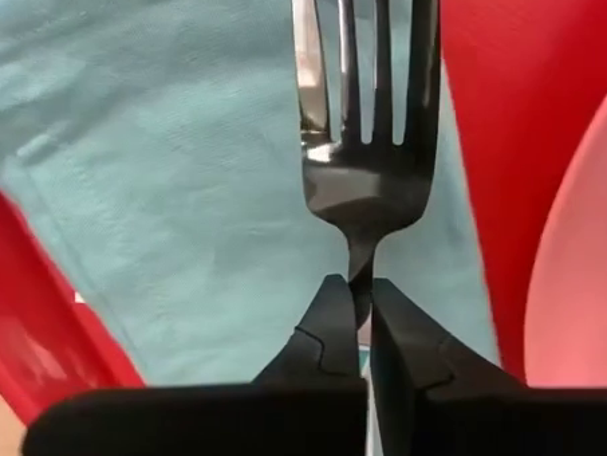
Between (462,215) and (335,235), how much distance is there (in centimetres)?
3.8

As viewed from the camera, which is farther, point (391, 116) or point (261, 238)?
point (261, 238)

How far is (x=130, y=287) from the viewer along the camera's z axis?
139mm

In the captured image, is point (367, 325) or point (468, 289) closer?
point (367, 325)

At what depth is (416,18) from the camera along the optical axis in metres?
0.091

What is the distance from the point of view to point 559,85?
0.363ft

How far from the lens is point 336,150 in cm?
10.1

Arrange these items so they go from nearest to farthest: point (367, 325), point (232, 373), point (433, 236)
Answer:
1. point (367, 325)
2. point (433, 236)
3. point (232, 373)

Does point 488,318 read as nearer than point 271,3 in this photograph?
No

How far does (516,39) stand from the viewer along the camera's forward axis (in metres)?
0.108

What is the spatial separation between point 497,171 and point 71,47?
0.116 m

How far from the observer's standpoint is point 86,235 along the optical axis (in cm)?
13.1

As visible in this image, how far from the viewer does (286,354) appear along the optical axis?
6.8 cm

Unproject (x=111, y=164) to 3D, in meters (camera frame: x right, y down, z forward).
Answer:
(-0.052, -0.018, 0.122)

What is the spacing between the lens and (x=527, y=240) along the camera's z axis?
0.425ft

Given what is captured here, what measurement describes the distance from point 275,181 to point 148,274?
0.050 m

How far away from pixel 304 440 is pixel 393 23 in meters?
0.090

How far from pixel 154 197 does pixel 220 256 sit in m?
0.026

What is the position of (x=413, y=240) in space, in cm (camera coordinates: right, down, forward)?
(3.3, 0.4, 12.7)

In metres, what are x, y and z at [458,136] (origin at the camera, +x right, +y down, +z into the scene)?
(0.043, -0.025, 0.117)

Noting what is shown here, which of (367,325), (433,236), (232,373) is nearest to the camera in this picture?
(367,325)

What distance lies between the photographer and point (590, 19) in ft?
0.341

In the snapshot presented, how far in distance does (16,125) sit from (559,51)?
14.2 centimetres
